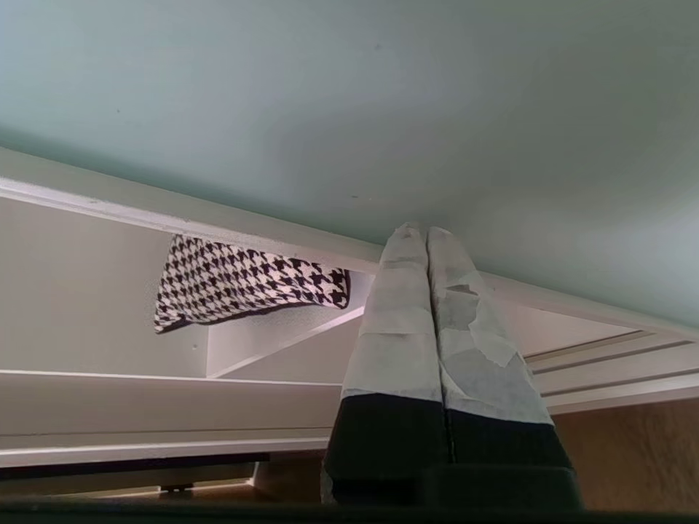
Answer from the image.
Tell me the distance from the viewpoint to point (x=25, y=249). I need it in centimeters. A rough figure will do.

74

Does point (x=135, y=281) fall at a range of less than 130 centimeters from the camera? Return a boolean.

True

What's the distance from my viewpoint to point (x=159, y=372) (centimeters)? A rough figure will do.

79

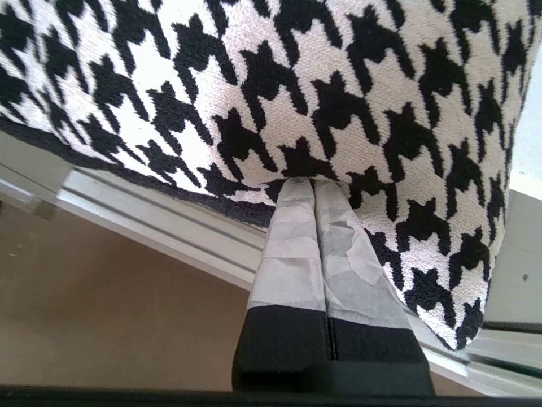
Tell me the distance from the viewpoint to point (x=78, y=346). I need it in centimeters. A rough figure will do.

69

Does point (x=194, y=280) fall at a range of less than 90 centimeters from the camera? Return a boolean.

True

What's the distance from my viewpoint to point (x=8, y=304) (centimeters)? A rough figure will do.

72

